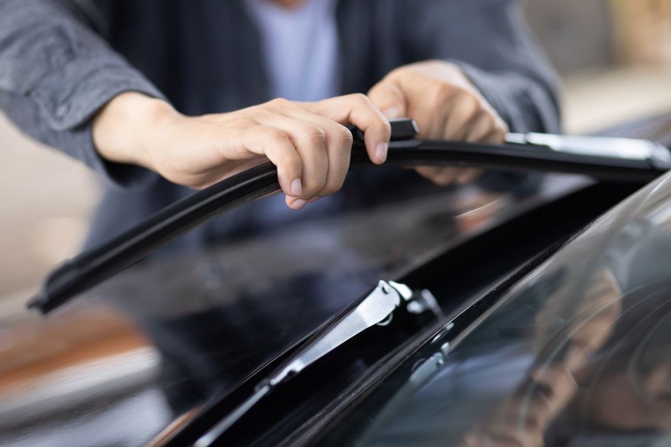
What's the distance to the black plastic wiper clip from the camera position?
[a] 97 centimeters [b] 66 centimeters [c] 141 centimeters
b

